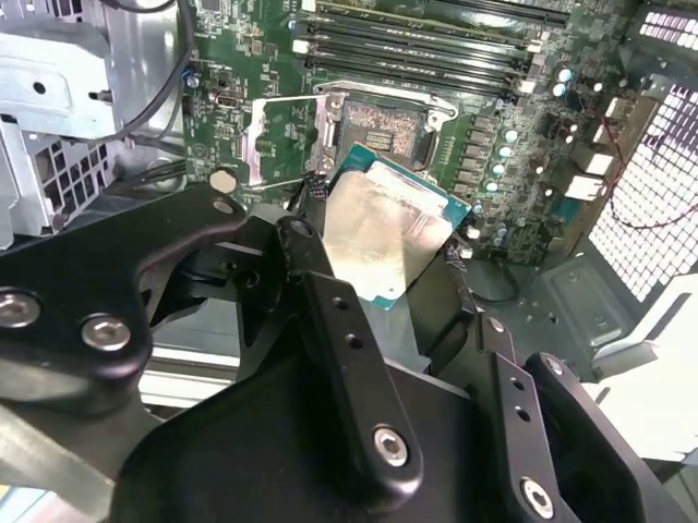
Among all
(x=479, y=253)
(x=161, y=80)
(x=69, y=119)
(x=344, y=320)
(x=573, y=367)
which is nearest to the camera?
(x=344, y=320)

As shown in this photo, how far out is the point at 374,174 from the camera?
0.134 m

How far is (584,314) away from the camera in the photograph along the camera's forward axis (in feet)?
0.925

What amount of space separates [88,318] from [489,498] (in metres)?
0.066

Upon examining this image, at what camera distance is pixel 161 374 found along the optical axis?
0.814ft

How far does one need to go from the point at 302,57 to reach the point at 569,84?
0.594 feet

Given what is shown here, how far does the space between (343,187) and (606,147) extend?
0.820 feet

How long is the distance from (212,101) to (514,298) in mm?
267

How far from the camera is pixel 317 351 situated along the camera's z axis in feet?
0.247

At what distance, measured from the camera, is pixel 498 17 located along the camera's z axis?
0.267 m

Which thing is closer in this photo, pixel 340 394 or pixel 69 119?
pixel 340 394

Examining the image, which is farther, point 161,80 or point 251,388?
point 161,80

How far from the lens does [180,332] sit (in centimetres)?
25.0

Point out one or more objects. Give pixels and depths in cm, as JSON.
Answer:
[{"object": "chip", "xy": [384, 243], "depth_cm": 14.7}]

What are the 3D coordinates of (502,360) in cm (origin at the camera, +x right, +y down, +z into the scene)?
(3.5, 2.3, 9.8)

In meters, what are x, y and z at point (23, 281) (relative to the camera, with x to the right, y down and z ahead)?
(-0.046, 0.003, 0.061)

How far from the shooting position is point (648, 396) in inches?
10.05

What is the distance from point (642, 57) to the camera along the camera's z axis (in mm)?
272
